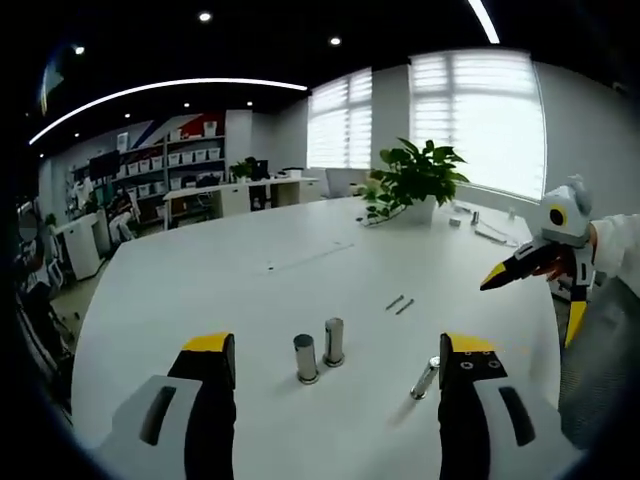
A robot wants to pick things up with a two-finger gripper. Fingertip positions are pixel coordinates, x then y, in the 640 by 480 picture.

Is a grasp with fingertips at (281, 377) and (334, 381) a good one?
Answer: No

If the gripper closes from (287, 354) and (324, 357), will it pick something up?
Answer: Yes

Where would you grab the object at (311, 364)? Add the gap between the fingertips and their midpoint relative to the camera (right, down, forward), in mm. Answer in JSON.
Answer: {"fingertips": [[285, 358], [325, 361]], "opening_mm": 41, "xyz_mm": [-29, 120, 194]}

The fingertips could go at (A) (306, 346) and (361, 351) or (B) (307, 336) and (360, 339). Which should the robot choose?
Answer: B

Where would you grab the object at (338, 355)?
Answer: [[317, 340], [350, 343]]

